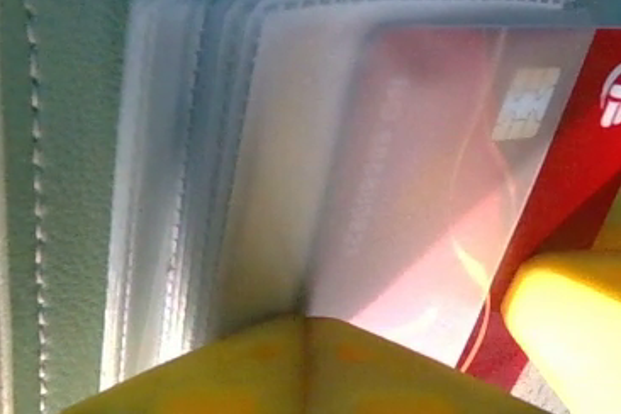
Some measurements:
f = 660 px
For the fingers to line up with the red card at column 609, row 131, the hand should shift 4.6 cm to the right.
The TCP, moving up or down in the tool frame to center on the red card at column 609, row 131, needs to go 2.4 cm up.
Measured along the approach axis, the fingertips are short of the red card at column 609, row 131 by 2.1 cm.
